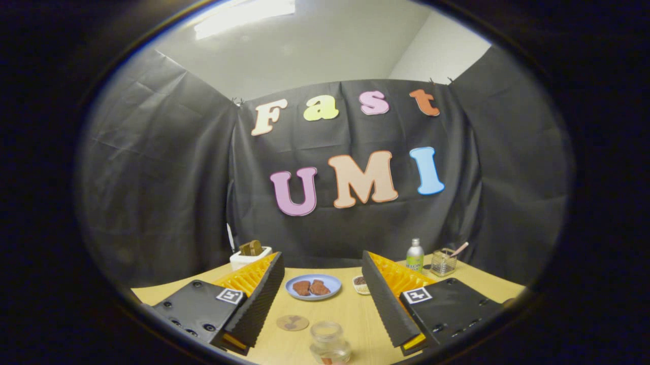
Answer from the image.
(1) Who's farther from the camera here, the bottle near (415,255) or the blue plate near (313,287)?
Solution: the blue plate
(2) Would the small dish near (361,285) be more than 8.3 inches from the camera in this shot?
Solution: yes
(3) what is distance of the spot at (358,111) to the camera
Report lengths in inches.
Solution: 35.7 inches
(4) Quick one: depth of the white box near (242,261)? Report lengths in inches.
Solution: 17.9 inches
